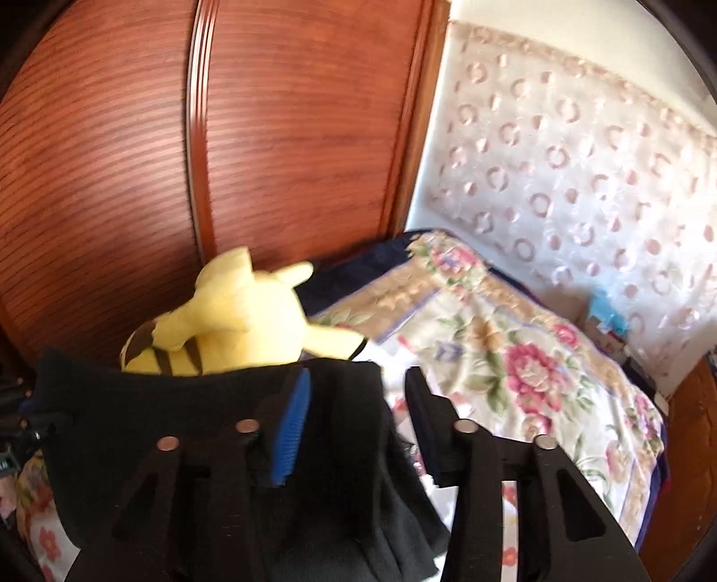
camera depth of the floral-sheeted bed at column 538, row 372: 617 mm
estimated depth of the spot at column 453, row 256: 961 mm
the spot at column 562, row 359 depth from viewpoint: 662 mm
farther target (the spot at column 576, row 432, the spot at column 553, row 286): the spot at column 553, row 286
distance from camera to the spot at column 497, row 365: 617 mm
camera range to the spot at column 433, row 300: 757 mm
